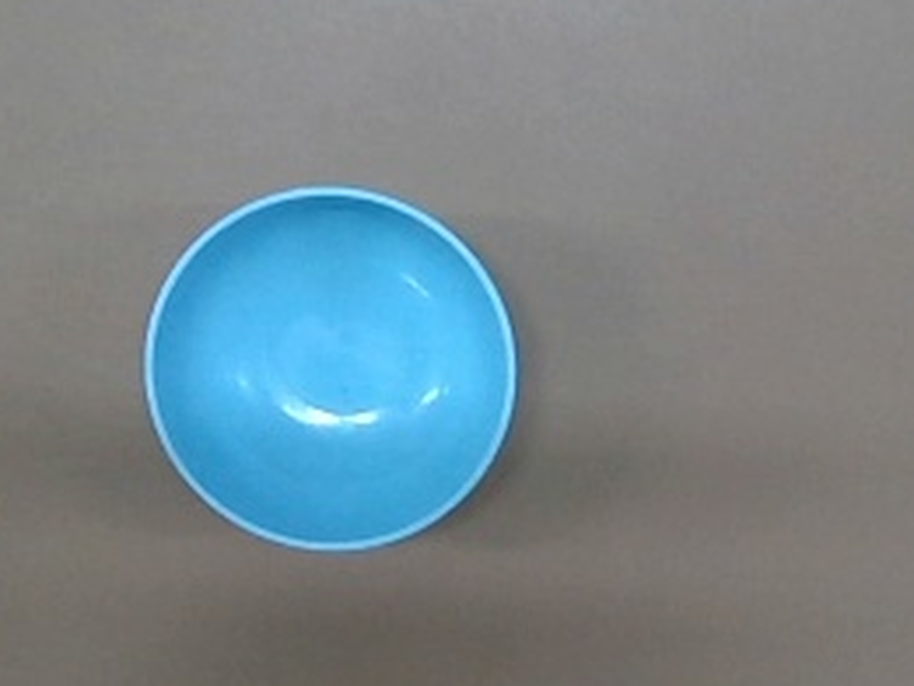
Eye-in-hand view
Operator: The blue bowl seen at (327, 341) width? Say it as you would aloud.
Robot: fourteen centimetres
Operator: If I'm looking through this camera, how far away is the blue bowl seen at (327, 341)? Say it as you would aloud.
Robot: fifty-four centimetres
